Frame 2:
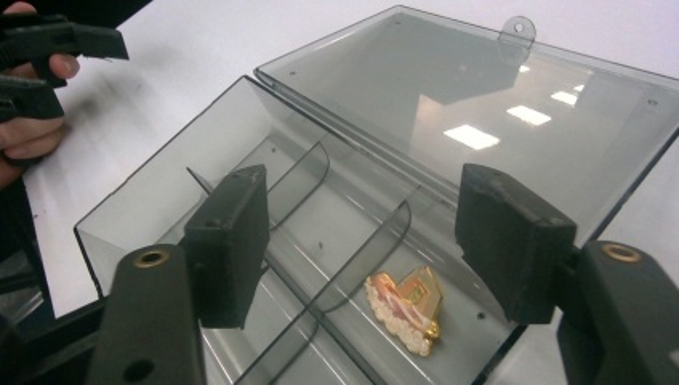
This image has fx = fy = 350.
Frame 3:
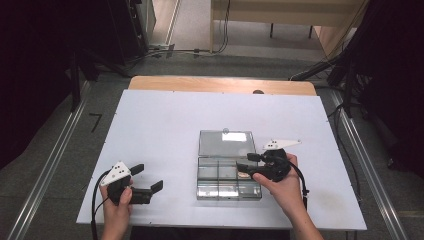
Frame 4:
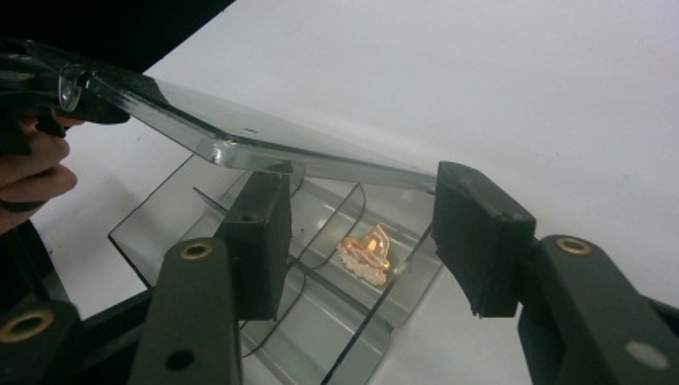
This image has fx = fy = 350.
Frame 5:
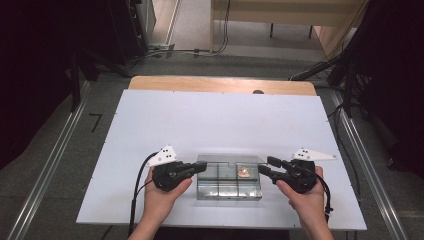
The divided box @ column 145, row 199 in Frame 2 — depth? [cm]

approximately 19.1 cm

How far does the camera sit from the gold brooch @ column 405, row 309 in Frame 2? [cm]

approximately 13.7 cm

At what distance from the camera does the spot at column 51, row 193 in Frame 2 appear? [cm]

approximately 27.9 cm

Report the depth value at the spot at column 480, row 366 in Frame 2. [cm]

approximately 12.8 cm

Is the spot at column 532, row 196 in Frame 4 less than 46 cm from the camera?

yes

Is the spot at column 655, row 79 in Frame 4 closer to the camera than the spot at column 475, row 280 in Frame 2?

no

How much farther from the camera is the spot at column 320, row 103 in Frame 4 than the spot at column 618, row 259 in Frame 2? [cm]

25.2 cm

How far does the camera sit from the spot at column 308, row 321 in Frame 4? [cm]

approximately 19.2 cm

